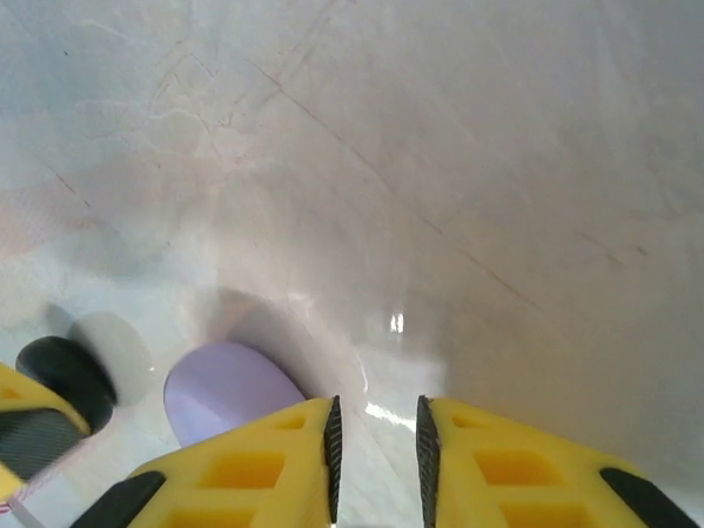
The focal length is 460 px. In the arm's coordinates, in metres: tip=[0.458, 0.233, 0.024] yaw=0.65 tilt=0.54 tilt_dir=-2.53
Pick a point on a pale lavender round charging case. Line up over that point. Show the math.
Pale lavender round charging case: pixel (223, 386)
Spot straight below the gripper: (402, 389)
Offset right in the picture ≈ -0.042 m
Offset up in the picture ≈ -0.007 m
Picture right, in the arm's axes = (cos(yaw), sin(yaw)) = (cos(0.65), sin(0.65)) = (0.796, 0.605)
Picture up, in the arm's axes = (-sin(yaw), cos(yaw)) = (-0.605, 0.796)
Move = offset right · picture right + offset up · picture up = -0.042 · (0.796, 0.605) + (-0.007) · (-0.605, 0.796) = (-0.029, -0.031) m
Goal = tip + move = (0.458, 0.233) + (-0.029, -0.031) = (0.429, 0.202) m
Distance to move = √((-0.029)² + (-0.031)²) = 0.042 m
Lined up to begin with (within 0.02 m)? 0.042 ≥ 0.02, so no
